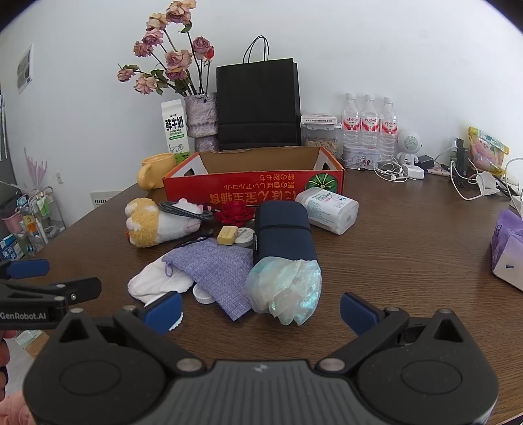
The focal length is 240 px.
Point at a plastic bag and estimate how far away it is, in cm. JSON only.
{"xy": [284, 288], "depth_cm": 19.4}
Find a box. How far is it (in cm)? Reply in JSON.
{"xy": [253, 176], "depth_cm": 40.4}
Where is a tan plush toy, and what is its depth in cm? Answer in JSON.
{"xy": [151, 226], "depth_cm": 32.4}
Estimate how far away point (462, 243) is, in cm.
30.4
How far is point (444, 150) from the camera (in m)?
0.625
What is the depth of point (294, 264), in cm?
20.4
